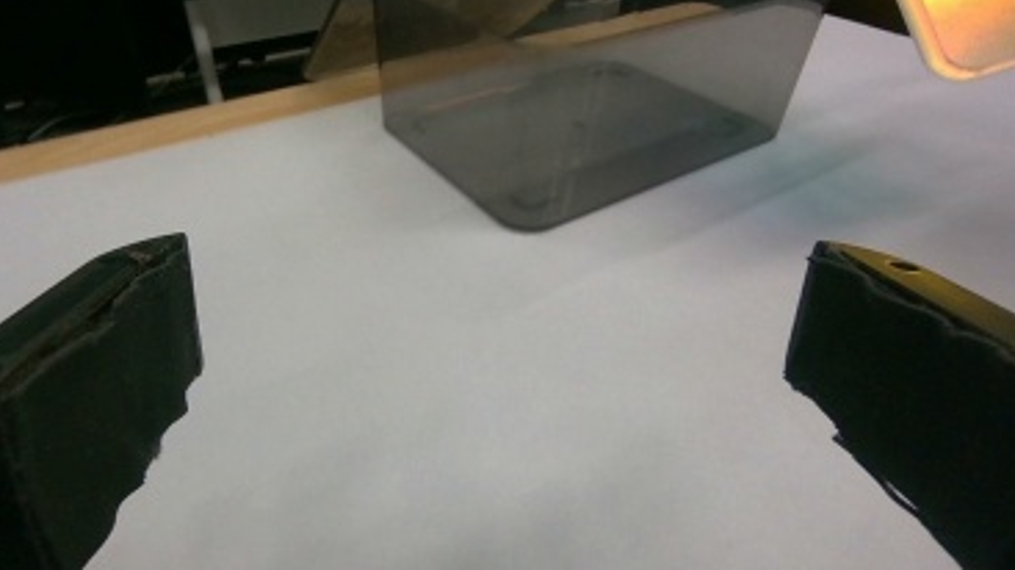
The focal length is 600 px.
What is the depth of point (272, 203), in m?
0.338
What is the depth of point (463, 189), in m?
0.341
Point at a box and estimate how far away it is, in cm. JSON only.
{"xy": [593, 56], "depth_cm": 26.6}
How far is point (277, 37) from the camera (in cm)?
179.2
